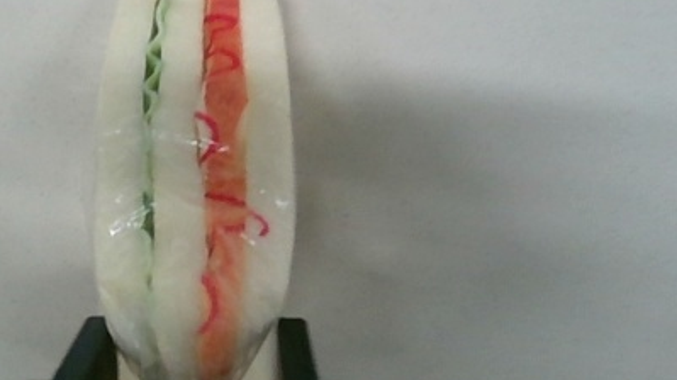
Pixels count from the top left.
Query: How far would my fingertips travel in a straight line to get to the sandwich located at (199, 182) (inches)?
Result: The straight-line distance between the gripper tips and the sandwich is 1.7in.
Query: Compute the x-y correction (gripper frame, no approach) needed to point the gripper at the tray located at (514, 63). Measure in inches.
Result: Getting the TCP in line with the tray takes 3.8in to the right and 2.7in up.
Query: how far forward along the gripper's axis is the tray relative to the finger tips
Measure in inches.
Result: The approach-axis offset between the TCP and the tray is 2.2in.
